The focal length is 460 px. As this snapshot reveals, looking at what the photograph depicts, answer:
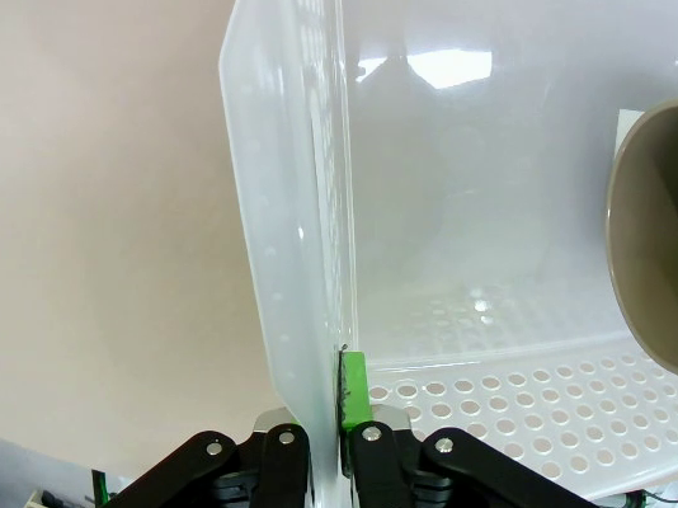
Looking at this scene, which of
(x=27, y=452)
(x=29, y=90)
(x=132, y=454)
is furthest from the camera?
(x=27, y=452)

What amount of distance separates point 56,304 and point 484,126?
259 millimetres

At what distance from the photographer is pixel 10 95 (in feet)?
0.610

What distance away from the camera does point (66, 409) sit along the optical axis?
0.302 meters

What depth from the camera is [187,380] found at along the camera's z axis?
0.860 ft

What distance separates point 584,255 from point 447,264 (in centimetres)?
6.7

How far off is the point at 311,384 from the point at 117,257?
17.3 cm

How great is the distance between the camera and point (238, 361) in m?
0.248

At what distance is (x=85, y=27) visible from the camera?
16.7 cm

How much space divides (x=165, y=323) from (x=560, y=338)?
208 millimetres

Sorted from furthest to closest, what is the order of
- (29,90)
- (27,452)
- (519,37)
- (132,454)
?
(27,452), (132,454), (29,90), (519,37)

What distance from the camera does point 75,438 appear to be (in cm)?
32.2

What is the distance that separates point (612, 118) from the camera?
0.535 feet

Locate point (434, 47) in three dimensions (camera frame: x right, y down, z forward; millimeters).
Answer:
(37, -78, 161)

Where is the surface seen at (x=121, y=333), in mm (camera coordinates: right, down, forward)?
(-129, 48, 251)

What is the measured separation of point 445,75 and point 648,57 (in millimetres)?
90

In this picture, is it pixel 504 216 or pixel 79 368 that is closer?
pixel 504 216

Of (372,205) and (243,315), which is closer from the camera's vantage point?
(372,205)

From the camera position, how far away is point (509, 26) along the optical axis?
152mm

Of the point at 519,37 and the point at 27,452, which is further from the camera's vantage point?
the point at 27,452

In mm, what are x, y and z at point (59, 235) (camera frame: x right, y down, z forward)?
(-155, -10, 223)

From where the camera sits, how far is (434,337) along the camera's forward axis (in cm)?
22.4
